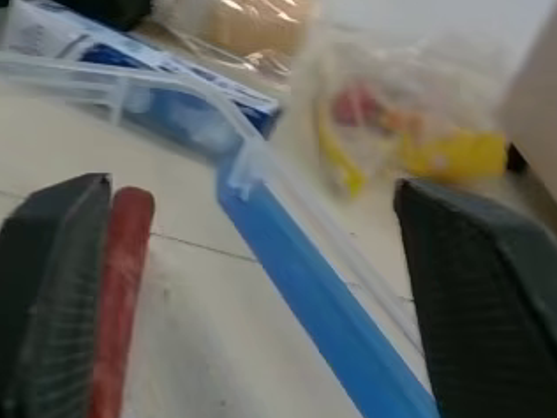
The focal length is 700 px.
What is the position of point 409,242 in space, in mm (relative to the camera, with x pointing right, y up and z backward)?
(18, -5, -101)

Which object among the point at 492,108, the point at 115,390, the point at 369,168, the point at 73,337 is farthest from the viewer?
the point at 492,108

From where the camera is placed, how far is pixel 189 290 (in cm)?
22.5

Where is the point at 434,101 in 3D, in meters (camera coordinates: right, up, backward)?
(0.088, 0.062, -0.403)

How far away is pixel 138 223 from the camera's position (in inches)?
9.15

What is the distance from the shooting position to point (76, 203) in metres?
0.081

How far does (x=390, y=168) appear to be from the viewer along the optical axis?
1.223ft

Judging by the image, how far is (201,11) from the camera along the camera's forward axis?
44.2cm

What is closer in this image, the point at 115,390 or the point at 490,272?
the point at 490,272

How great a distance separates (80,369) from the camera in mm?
76

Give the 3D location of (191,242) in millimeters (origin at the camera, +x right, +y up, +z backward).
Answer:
(-31, -12, -245)

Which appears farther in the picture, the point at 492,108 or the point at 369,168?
the point at 492,108

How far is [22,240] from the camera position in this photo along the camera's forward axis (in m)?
0.072

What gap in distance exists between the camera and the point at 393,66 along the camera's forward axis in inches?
17.22

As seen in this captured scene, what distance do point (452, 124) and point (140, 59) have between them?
0.174 metres

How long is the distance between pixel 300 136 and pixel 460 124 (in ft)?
0.301

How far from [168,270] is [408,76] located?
249 millimetres

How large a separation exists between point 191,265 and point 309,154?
0.139 m

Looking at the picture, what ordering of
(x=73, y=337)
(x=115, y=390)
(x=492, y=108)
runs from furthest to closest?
1. (x=492, y=108)
2. (x=115, y=390)
3. (x=73, y=337)

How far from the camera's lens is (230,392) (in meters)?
0.198

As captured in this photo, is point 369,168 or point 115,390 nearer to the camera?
point 115,390

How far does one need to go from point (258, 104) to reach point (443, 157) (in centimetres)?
11.3

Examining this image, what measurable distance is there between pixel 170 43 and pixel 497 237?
39.8 centimetres
